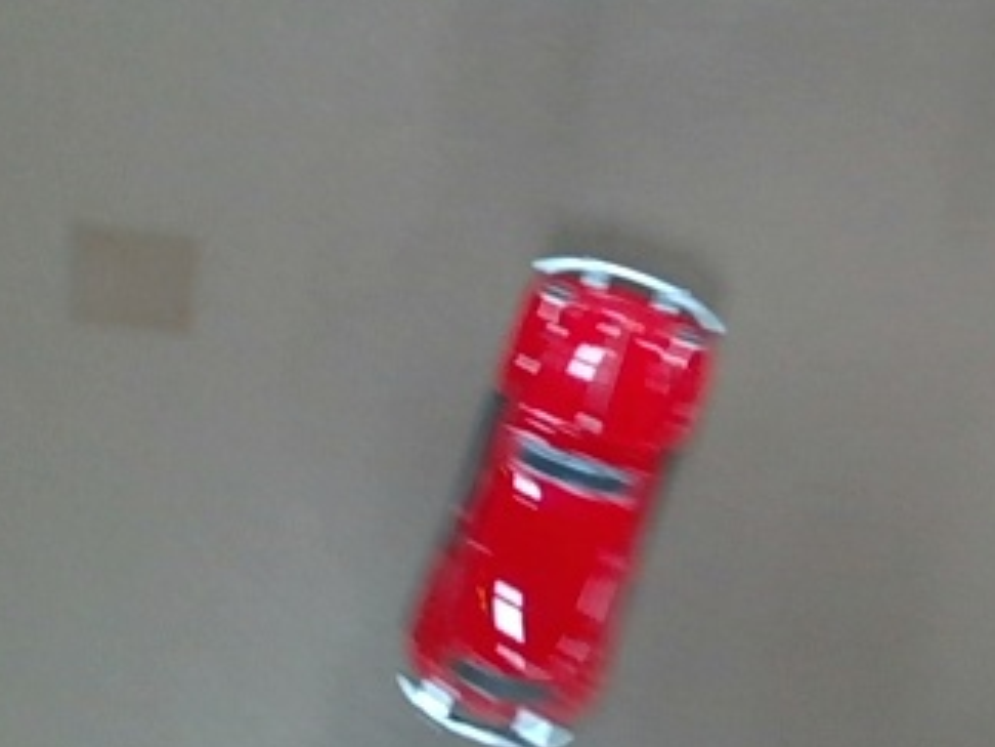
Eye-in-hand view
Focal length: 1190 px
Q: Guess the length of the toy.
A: About 4.6 inches.
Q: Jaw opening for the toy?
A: I'd put it at 1.6 inches.
